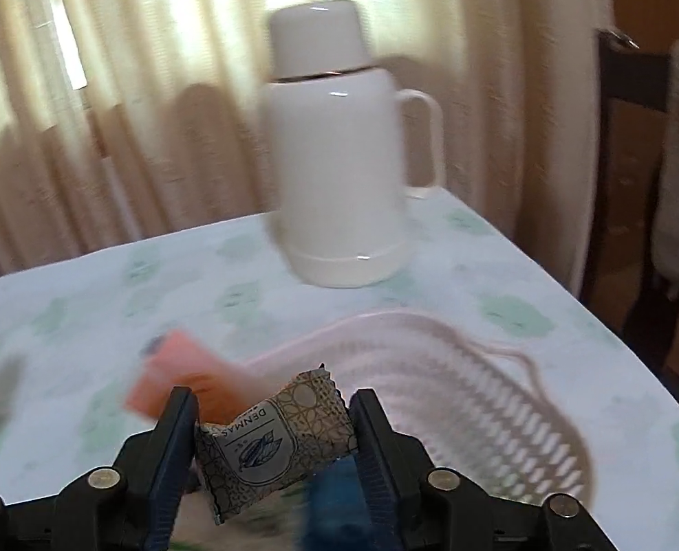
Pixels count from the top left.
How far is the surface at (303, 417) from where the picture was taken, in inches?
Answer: Its depth is about 4.2 in.
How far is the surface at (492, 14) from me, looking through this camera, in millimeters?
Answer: 816 mm.
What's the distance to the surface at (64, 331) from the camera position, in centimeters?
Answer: The surface at (64, 331) sits about 36.2 cm away.
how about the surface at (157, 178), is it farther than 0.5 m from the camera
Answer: Yes
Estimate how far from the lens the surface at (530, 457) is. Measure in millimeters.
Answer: That's 171 mm.
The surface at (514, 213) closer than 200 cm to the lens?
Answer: Yes
